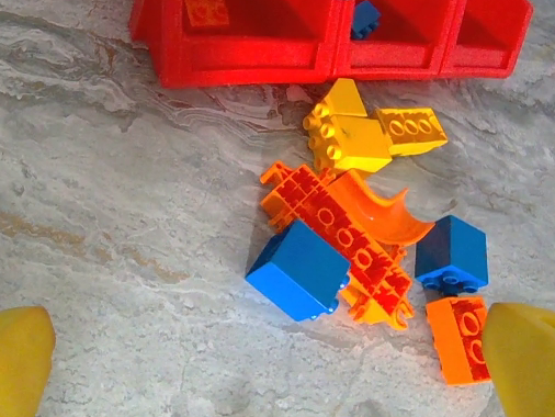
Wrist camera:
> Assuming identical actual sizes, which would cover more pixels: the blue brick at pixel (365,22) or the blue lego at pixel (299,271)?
the blue lego
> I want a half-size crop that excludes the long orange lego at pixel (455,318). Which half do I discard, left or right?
right
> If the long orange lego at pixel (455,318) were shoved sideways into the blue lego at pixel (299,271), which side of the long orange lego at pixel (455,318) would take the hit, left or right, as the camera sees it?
left
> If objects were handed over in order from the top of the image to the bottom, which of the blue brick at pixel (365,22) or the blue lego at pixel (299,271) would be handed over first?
the blue brick
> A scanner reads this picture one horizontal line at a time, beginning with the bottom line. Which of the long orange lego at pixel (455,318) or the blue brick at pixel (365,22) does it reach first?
the long orange lego
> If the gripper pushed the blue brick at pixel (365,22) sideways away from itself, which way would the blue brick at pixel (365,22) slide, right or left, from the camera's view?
right
